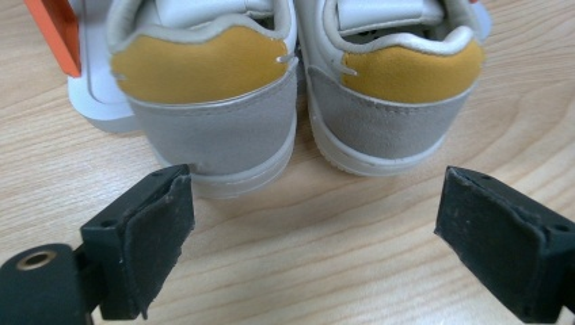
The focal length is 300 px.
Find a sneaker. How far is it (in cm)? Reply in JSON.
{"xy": [204, 60], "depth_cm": 7.4}
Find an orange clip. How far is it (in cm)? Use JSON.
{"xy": [60, 30], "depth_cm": 14.1}
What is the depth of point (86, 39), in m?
0.160
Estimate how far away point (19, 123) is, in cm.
15.1
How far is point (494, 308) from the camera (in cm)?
13.0
